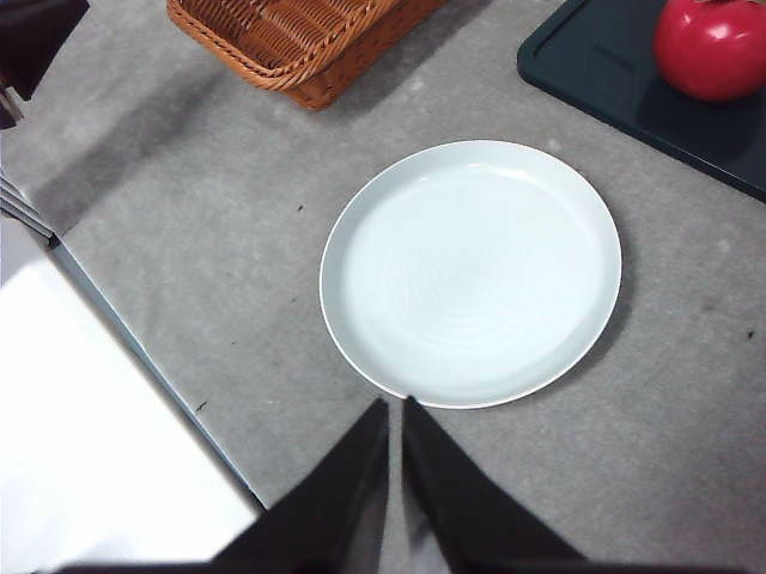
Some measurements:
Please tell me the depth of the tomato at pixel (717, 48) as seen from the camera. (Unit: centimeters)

The depth is 30.9 centimeters.

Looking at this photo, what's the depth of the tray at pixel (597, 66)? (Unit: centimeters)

Roughly 39.0 centimeters from the viewpoint.

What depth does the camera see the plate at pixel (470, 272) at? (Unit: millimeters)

Looks like 347 millimeters.

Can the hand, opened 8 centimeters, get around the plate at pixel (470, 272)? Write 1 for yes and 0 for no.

0

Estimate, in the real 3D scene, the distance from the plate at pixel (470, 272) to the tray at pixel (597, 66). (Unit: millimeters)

I get 183 millimeters.

